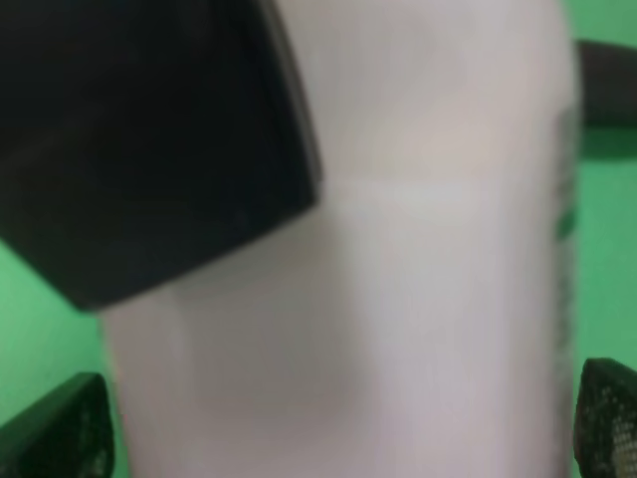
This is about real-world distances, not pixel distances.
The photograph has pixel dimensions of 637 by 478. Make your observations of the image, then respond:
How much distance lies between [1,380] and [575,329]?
28.2 cm

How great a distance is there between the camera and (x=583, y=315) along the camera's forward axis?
1.006 feet

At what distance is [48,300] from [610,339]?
283 millimetres

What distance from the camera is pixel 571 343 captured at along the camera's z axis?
0.289 meters

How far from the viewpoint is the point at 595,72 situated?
0.318 metres

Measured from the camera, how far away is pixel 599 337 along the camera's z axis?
0.302m

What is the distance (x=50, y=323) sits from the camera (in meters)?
0.309

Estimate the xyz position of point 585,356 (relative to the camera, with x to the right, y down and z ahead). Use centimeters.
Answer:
(12.9, 5.6, 29.9)

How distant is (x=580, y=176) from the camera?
33.7 cm

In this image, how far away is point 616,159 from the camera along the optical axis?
1.120 feet

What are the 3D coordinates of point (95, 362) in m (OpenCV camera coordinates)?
(-0.111, 0.061, 0.302)

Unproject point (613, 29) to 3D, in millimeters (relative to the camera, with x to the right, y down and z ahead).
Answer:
(180, -129, 375)

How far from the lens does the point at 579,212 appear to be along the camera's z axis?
329 millimetres

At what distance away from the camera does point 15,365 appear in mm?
302

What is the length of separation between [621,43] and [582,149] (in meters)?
0.082
